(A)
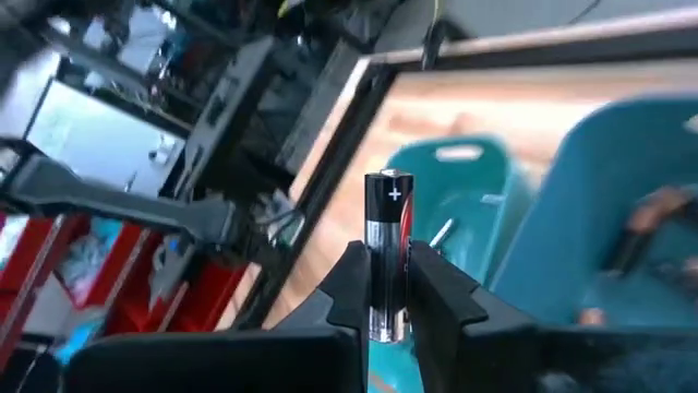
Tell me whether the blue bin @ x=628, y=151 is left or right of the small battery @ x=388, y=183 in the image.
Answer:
Right
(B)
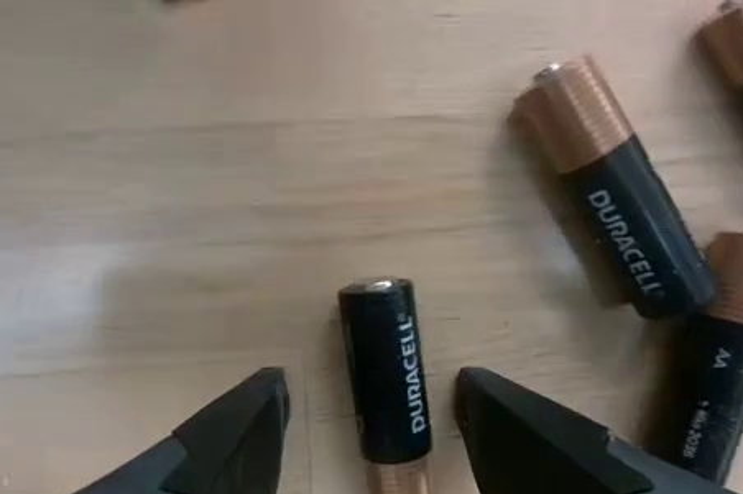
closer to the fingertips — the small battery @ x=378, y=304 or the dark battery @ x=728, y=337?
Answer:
The small battery
